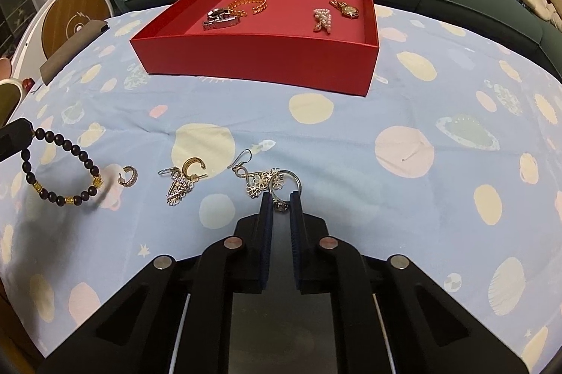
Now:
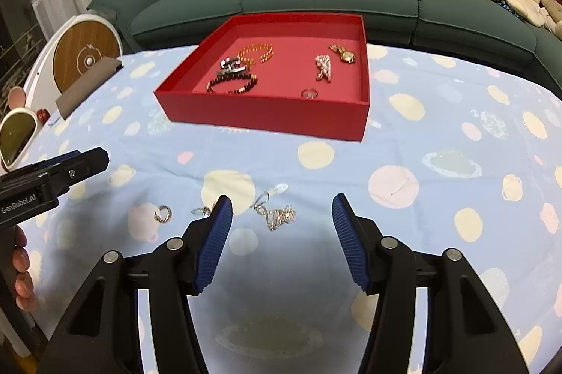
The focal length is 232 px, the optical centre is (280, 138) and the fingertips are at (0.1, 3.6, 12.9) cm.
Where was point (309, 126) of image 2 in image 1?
[305, 74]
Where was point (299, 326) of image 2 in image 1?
[284, 325]
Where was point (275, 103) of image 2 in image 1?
[265, 43]
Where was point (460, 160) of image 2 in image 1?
[477, 130]
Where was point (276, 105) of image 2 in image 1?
[266, 45]
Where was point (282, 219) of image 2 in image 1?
[265, 183]
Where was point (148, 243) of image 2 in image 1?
[111, 212]
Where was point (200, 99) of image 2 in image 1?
[179, 42]
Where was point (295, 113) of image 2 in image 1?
[288, 57]
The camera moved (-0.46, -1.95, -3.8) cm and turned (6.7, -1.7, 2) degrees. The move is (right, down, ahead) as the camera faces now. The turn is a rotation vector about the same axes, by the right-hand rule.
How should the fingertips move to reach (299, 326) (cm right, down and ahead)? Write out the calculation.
Match in image 1: (284, 325)
Lens distortion: too large to triangulate
Estimated depth: about 11.9 cm
Right of the camera: about 1.3 cm
Down from the camera: about 12.9 cm
From the fingertips = (right, down, depth) - fingertips = (1.3, 12.9, 11.9) - (0.1, 3.6, 12.9) = (1.2, 9.3, -1.0) cm
Is that point where the fingertips would close? no
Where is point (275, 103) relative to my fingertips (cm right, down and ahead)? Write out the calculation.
Match in image 1: (265, 43)
Lens distortion: too large to triangulate
Estimated depth: about 20.9 cm
Right of the camera = (x - centre x) * depth / focal length = (275 - 280) * 20.9 / 232 = -0.5 cm
Down from the camera = (y - centre y) * depth / focal length = (103 - 138) * 20.9 / 232 = -3.2 cm
From the fingertips = (right, down, depth) - fingertips = (-0.5, -3.2, 20.9) - (0.1, 3.6, 12.9) = (-0.6, -6.8, 8.0) cm
Is that point where the fingertips would close? no
